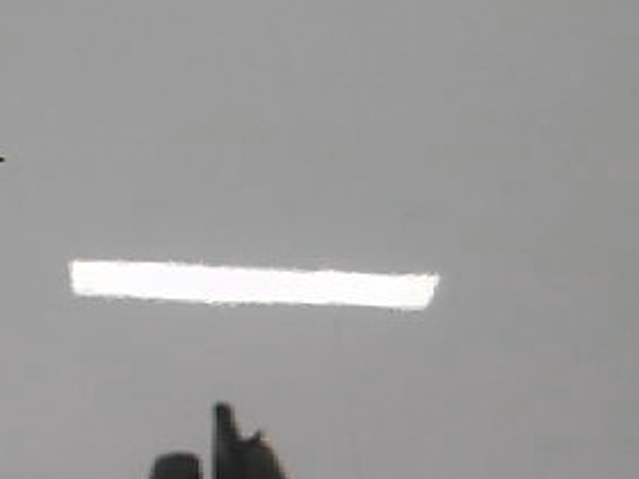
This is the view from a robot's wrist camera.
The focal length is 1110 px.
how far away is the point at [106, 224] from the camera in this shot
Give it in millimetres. 367
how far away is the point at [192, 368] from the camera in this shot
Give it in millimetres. 364
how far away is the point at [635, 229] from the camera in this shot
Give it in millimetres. 384
